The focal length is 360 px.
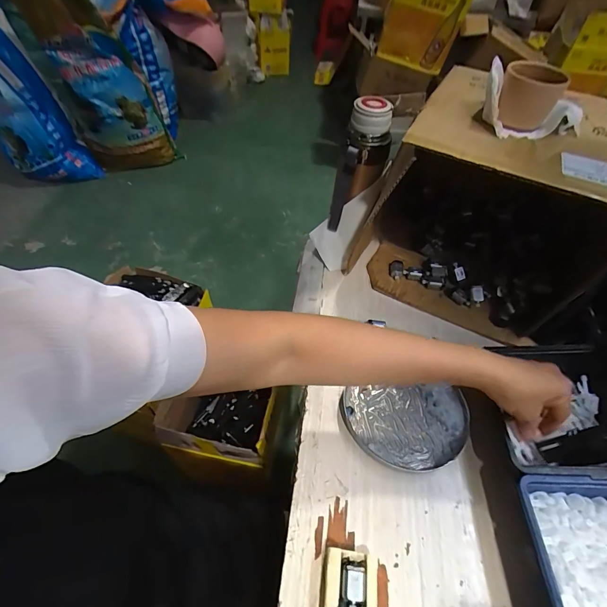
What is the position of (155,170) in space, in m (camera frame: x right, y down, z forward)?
(-0.870, -0.784, 2.094)

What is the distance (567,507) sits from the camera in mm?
334

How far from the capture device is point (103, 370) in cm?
18.9

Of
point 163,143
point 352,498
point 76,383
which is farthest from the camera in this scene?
point 163,143

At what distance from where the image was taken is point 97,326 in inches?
7.41

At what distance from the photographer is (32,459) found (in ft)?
0.560

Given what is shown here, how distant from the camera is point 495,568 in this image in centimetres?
34.2

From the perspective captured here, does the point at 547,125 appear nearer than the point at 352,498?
No

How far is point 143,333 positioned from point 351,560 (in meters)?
0.273

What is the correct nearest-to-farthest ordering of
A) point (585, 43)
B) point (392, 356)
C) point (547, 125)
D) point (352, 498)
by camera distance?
1. point (392, 356)
2. point (352, 498)
3. point (547, 125)
4. point (585, 43)

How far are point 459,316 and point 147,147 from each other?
194.8 cm

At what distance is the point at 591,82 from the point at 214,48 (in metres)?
2.081

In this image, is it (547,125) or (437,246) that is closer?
(547,125)

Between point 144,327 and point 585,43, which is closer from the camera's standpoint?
point 144,327

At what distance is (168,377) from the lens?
0.700ft

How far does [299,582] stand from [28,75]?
242.8cm

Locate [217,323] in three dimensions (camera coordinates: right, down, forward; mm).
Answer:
(-65, 15, 266)

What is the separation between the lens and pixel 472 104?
1.476ft

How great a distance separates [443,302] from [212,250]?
4.503 feet

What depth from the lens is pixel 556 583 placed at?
294 millimetres

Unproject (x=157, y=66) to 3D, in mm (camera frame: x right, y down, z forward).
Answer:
(-878, -1428, 2142)

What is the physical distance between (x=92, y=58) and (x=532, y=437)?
2349mm

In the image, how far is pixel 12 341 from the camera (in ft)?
0.509
